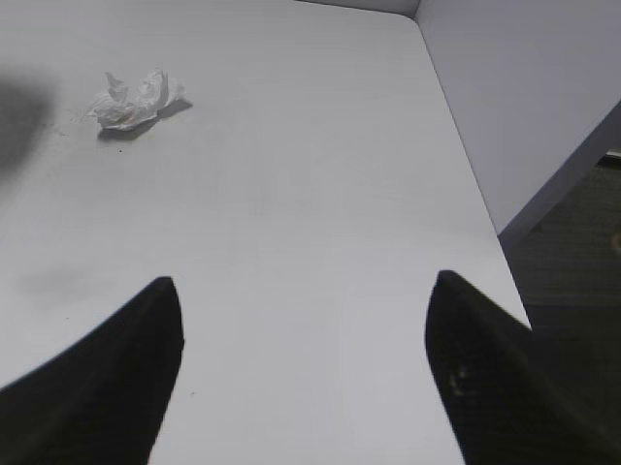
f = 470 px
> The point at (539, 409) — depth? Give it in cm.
I'd estimate 7.1 centimetres.
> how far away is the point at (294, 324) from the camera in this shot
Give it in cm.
Looks like 36.3 centimetres.
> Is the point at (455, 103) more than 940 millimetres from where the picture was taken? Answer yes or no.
No
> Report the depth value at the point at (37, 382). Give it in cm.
Its depth is about 7.5 centimetres.
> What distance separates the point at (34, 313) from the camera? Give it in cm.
33.7 centimetres or so.
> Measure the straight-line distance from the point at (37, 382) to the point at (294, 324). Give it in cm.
roughly 29.5 centimetres
